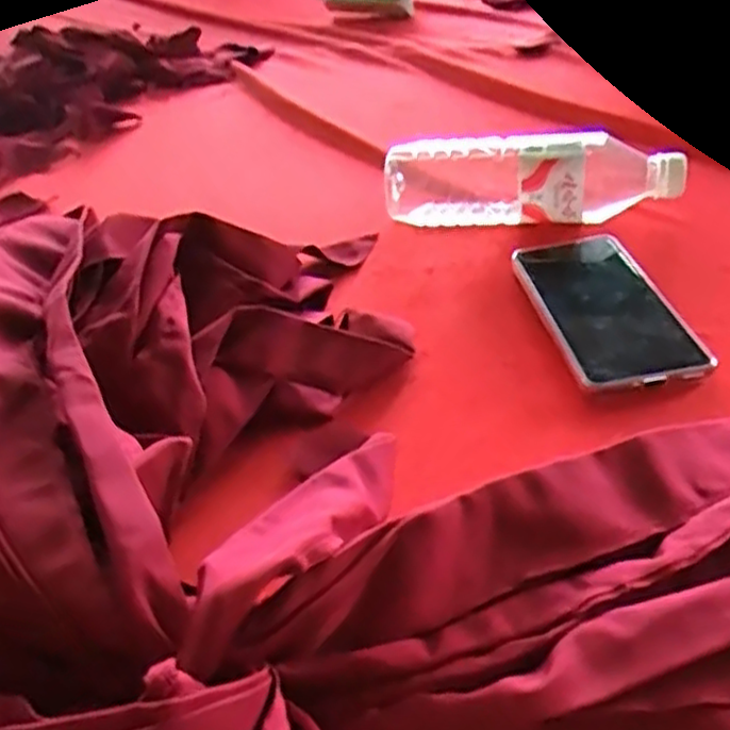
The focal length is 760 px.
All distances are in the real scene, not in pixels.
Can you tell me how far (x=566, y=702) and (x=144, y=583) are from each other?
145 millimetres

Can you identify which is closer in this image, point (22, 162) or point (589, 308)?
point (589, 308)

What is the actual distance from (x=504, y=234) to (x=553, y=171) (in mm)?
62

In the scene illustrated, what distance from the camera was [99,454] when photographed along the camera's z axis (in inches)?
11.29

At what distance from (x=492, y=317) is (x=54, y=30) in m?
0.851

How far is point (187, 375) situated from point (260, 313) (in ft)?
0.204

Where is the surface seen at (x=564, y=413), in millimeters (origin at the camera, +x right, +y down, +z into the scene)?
(114, 28, 432)

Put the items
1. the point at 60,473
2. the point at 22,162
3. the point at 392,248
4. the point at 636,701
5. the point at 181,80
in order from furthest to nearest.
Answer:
the point at 181,80, the point at 22,162, the point at 392,248, the point at 60,473, the point at 636,701

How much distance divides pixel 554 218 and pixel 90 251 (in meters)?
0.341

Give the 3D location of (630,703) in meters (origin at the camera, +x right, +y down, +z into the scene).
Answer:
(0.088, 0.112, 0.251)

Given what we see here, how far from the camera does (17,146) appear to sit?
0.888m

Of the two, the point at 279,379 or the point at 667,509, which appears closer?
the point at 667,509

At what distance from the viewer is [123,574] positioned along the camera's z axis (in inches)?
10.07

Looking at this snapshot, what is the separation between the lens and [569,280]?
0.510m

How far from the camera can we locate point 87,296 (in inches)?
18.00

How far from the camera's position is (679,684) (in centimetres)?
25.6

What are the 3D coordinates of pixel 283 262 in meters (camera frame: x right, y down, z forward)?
(-0.056, -0.071, 0.523)

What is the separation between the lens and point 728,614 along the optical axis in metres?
0.269

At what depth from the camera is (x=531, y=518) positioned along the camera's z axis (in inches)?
11.88

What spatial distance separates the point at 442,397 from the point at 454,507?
16.3cm

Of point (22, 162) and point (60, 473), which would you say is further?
point (22, 162)

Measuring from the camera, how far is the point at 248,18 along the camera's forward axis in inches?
45.88

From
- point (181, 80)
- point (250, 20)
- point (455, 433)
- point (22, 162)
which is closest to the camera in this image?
point (455, 433)
